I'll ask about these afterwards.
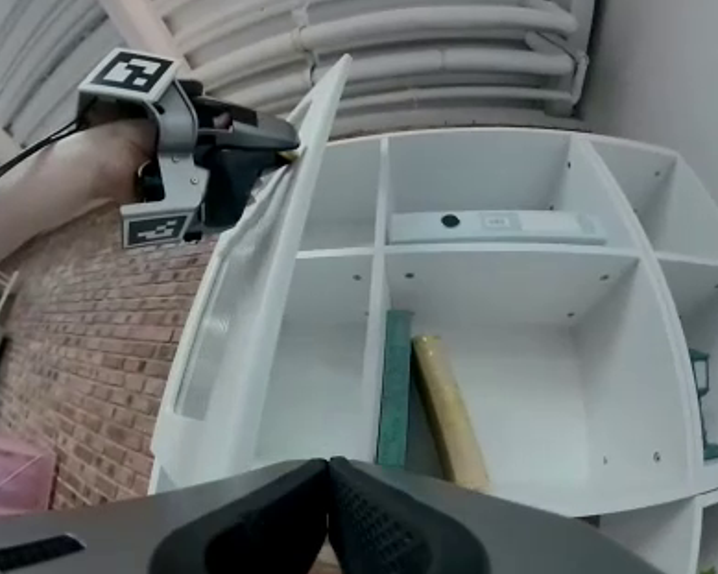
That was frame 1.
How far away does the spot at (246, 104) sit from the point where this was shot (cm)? 107
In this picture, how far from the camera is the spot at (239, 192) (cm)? 24
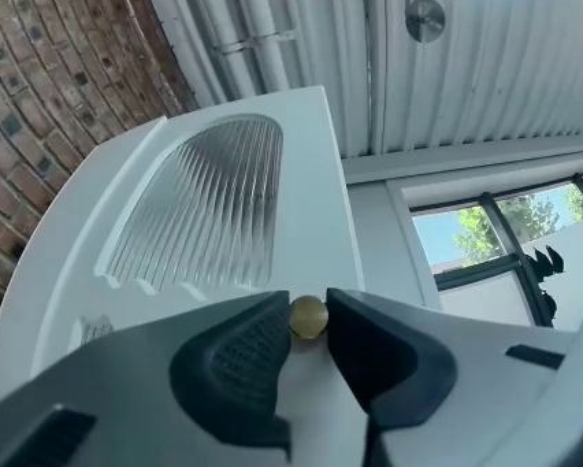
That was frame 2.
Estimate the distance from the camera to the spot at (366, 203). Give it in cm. 148
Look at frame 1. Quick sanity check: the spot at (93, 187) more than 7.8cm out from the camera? yes
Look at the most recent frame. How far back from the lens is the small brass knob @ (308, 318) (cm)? 11
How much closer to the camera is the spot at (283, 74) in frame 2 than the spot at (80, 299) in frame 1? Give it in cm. 32
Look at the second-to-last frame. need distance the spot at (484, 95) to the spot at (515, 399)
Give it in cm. 114
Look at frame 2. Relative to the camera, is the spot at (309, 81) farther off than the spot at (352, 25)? yes
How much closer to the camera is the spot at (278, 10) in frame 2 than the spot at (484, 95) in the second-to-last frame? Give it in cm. 30
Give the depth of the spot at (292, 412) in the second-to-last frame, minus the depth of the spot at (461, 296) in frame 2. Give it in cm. -69
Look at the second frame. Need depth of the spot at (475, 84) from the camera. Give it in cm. 85
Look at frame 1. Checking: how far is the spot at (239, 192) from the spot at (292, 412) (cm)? 46
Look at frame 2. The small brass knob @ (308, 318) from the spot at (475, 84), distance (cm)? 177
